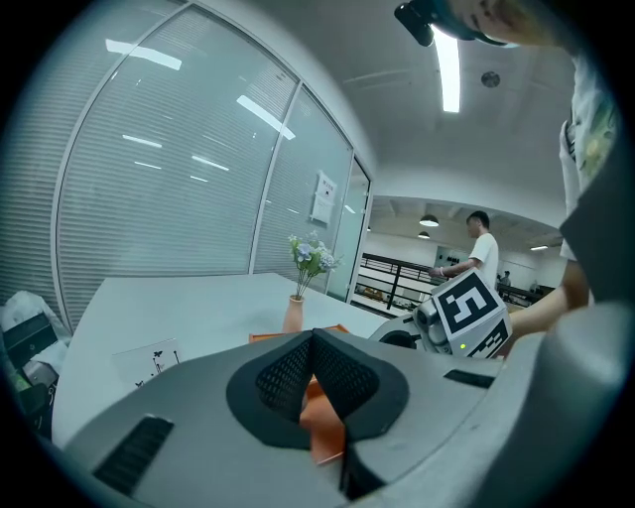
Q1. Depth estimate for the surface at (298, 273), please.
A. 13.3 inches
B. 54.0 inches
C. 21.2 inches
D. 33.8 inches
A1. B

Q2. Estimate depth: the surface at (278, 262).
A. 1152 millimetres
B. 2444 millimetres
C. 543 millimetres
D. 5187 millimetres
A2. A

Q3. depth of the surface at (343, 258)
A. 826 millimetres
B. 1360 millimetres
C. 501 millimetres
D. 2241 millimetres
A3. D

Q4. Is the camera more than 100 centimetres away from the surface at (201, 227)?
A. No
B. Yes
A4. A

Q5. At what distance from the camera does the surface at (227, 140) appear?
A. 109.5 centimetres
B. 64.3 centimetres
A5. B

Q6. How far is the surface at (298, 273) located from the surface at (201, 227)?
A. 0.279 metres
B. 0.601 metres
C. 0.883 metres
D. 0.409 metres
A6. C

